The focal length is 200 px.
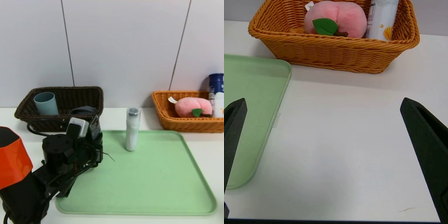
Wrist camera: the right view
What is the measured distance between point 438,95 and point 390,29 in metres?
0.15

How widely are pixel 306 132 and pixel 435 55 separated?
343 mm

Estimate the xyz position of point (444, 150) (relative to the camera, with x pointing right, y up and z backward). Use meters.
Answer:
(0.044, -0.016, -0.090)

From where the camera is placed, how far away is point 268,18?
1.310ft

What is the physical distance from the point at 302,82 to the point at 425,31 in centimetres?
33.6

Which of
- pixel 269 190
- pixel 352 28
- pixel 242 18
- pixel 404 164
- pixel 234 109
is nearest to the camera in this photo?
pixel 234 109

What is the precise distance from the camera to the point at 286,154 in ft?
0.94

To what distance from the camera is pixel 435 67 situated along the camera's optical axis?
0.45 meters

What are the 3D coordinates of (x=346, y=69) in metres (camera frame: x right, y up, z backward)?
(0.018, 0.084, -0.411)

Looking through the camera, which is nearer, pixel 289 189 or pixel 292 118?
pixel 289 189

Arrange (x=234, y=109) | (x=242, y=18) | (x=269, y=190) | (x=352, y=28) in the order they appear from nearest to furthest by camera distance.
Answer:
(x=234, y=109), (x=269, y=190), (x=352, y=28), (x=242, y=18)

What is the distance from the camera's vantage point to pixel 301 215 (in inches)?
9.30

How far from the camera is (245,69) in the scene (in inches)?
15.59

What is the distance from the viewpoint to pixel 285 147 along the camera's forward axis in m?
0.29

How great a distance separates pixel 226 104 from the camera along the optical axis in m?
0.33

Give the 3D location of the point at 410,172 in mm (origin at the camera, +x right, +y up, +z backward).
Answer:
(99, -83, -290)

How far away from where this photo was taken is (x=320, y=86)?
385 millimetres

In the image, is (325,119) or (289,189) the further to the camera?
(325,119)

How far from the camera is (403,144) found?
0.32m

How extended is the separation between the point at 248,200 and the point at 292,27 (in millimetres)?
407

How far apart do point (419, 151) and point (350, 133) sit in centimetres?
21.4

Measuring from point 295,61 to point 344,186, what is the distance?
0.26 meters

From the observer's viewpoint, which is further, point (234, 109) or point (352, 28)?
point (352, 28)
